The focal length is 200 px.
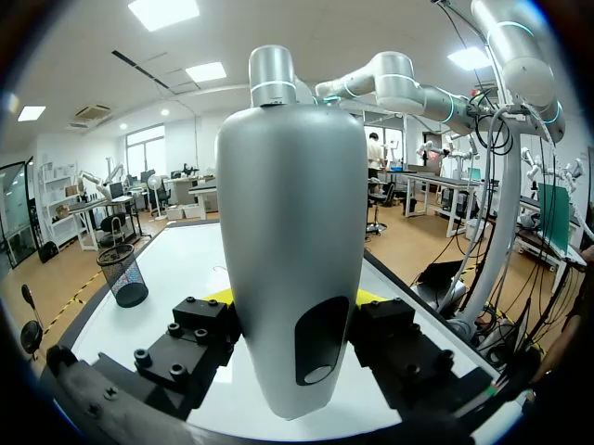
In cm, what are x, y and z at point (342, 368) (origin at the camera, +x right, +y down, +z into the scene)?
(5.3, 17.2, 16.8)

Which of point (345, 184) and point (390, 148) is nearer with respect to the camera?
point (345, 184)

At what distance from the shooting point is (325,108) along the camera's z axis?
0.190ft

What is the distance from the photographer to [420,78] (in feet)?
8.098

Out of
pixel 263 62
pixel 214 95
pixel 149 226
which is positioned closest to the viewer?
pixel 263 62

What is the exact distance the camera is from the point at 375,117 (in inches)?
178.78

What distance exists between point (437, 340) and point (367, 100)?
5168mm

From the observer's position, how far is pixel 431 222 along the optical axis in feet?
8.924

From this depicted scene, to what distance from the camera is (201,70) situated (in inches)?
87.28

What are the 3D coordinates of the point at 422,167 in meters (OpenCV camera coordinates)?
(3.512, -1.371, 4.523)

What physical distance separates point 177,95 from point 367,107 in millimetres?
4565

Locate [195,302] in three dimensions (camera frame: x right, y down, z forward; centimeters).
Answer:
(-4.7, 4.0, 7.6)

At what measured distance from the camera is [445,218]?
2.910 m

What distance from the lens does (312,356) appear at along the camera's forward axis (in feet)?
0.238

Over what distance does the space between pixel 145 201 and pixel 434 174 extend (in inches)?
331.86

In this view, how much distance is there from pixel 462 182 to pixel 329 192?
11.745ft

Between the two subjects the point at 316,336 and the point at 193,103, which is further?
the point at 193,103

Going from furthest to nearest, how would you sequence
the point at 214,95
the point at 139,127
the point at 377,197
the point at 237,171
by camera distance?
the point at 139,127, the point at 214,95, the point at 377,197, the point at 237,171

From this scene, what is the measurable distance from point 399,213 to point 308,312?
3.750m

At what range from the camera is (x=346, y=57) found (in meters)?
2.237

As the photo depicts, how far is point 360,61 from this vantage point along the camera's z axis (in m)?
2.336

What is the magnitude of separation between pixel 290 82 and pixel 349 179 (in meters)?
0.392

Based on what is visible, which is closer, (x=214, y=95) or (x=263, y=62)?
(x=263, y=62)
